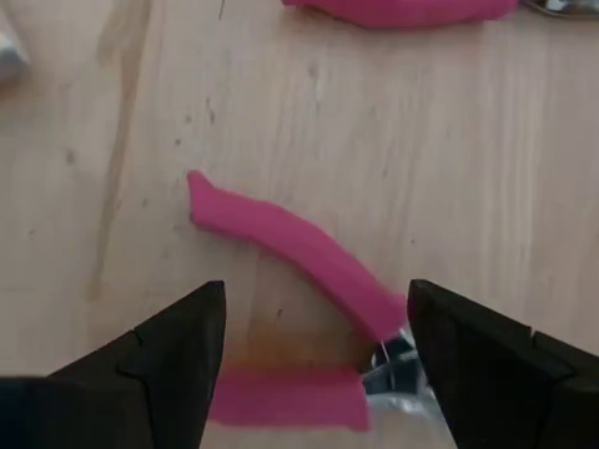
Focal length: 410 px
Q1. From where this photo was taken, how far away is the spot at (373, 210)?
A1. About 0.132 meters

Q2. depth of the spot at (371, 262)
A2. About 0.130 meters

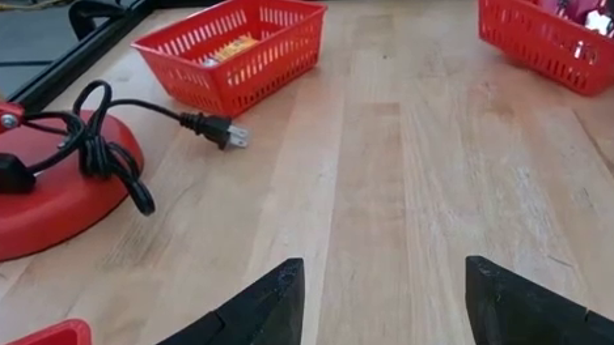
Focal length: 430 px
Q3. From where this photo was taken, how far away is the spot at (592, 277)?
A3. About 0.217 meters

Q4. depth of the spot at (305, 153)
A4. About 0.339 meters

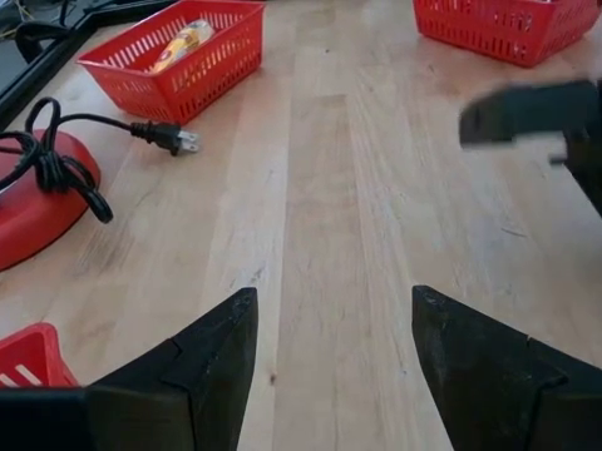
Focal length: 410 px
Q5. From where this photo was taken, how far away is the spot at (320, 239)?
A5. About 0.253 meters

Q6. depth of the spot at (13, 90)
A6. About 0.440 meters

